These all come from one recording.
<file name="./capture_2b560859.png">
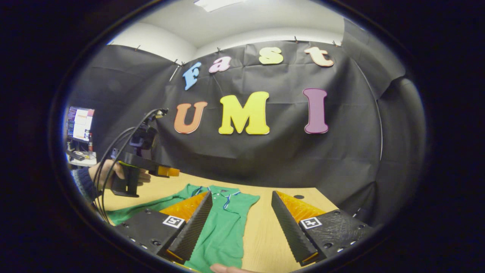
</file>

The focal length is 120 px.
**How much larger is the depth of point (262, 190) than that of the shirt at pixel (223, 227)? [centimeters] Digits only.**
33.6

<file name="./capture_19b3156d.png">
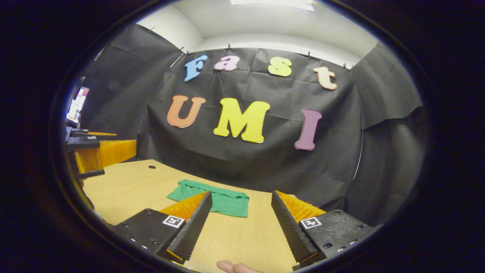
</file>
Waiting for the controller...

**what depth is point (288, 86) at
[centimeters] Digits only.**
76.9

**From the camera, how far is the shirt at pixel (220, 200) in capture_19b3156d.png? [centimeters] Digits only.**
52.8

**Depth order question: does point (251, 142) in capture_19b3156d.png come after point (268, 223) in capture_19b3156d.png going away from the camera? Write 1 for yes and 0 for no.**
1

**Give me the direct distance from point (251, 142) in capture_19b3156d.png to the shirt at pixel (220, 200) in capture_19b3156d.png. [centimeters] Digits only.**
44.6

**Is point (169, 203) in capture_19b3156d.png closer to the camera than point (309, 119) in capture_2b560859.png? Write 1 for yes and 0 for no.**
1

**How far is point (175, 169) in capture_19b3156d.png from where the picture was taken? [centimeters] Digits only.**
79.1

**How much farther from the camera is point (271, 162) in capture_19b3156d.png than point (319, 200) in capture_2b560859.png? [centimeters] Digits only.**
34.7

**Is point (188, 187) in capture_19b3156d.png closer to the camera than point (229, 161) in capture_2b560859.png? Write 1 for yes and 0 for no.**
1

